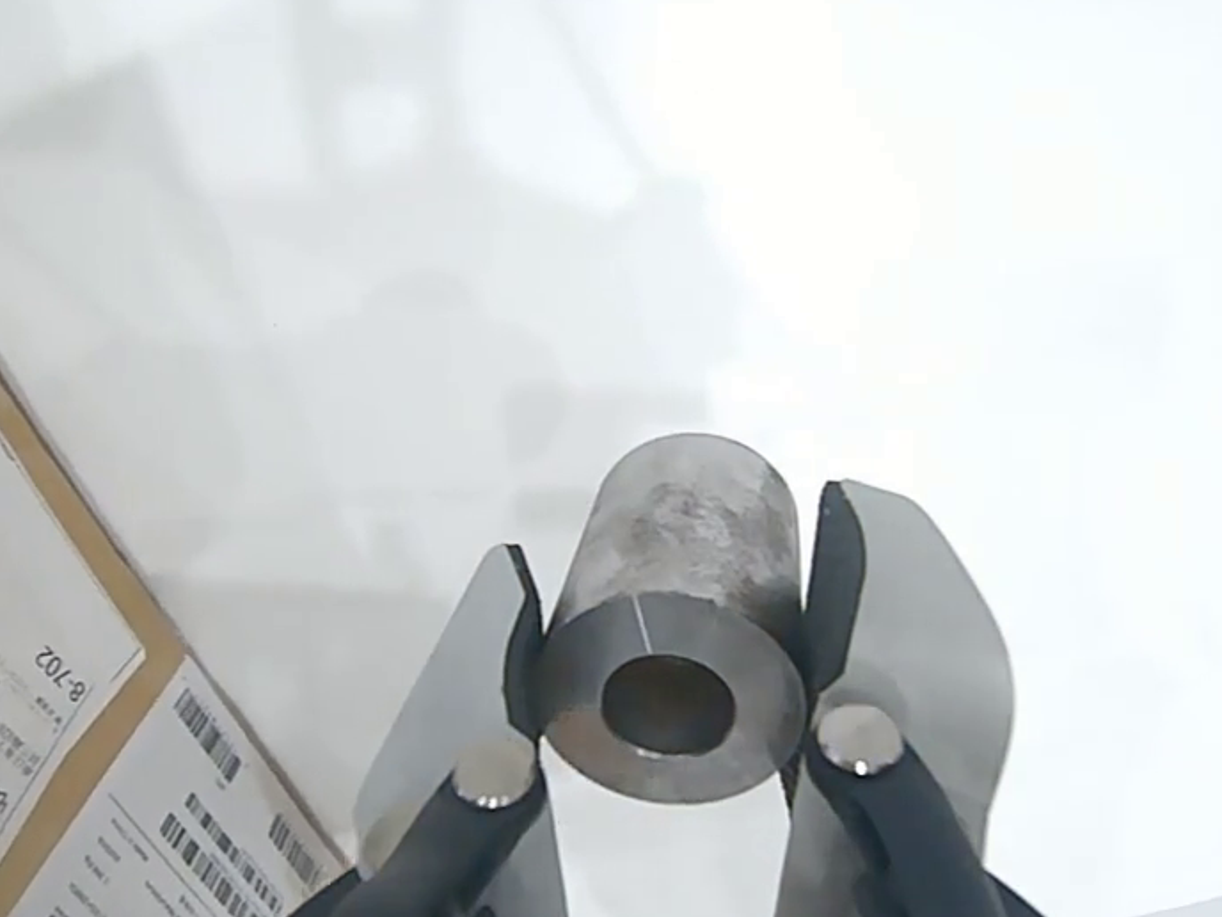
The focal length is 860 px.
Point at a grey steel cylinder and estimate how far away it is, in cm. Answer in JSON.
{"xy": [668, 661], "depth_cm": 11.2}
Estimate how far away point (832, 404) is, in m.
0.23
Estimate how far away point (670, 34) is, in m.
0.18
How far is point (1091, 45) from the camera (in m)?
0.19
